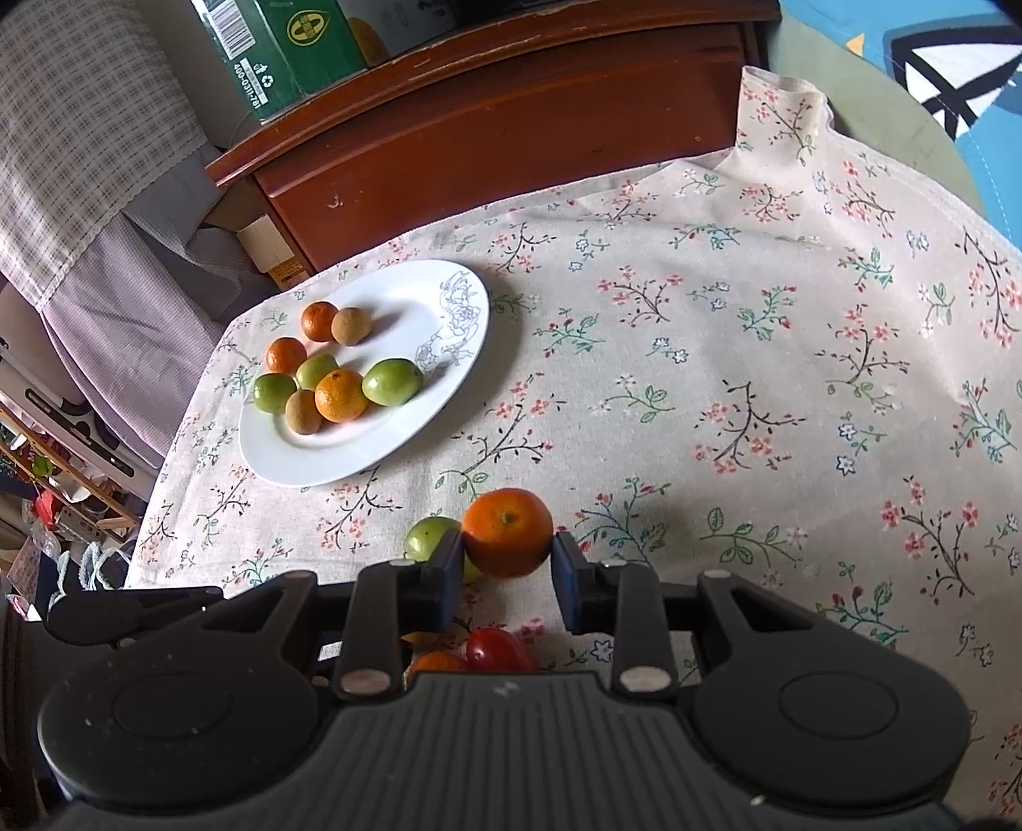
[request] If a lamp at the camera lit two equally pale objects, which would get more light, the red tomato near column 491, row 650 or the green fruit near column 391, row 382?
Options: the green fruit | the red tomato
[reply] the red tomato
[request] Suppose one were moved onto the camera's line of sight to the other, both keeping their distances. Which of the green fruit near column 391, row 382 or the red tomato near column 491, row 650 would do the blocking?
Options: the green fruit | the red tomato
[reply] the red tomato
